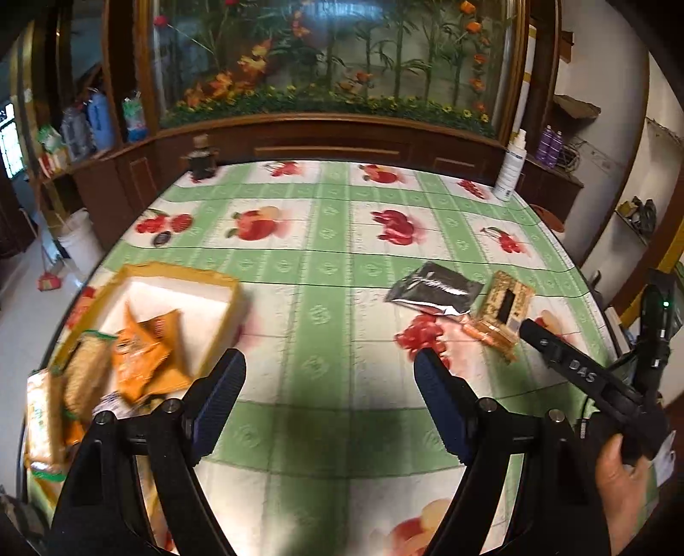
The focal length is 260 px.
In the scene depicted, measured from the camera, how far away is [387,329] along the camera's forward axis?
0.26 metres

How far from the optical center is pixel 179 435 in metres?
0.06

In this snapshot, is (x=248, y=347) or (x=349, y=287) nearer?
(x=248, y=347)

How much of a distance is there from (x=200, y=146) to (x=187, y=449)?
56.0 cm

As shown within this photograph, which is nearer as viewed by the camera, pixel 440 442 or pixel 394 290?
pixel 440 442

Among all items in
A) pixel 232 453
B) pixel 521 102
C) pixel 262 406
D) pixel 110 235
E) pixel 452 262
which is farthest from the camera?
pixel 110 235

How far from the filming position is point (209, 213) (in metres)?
0.39

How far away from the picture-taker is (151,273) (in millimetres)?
260

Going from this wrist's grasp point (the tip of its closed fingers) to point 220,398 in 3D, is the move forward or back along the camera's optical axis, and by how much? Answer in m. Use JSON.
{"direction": "back", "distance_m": 0.047}

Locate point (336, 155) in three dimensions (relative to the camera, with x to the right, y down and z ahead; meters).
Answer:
(0.033, -0.583, 1.124)

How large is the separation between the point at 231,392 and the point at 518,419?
106 millimetres

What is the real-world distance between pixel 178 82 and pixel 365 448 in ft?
5.02

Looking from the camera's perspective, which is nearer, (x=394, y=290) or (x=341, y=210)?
(x=394, y=290)

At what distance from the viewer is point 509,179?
44.7 cm

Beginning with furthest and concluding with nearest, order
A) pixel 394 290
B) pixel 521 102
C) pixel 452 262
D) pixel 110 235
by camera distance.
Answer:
pixel 110 235
pixel 521 102
pixel 452 262
pixel 394 290

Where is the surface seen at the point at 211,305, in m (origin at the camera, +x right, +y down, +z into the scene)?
(-0.126, 0.026, 0.263)

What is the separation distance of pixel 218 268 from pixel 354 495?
28.4 centimetres

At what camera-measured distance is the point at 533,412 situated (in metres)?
0.18

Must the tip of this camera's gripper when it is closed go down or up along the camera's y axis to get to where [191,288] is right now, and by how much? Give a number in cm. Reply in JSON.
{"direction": "up", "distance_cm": 2.7}

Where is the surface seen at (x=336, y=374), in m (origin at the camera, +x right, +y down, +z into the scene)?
(0.006, 0.082, 0.222)

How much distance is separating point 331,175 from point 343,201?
0.11 metres

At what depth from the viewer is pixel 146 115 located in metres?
0.89

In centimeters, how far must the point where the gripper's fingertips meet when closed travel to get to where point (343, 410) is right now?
10.0

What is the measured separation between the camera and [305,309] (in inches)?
10.63

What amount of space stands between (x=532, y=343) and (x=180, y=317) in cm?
34.0

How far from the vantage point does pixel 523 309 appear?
25.1cm

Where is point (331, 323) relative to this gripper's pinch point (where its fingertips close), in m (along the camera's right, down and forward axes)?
(0.003, 0.007, 0.129)
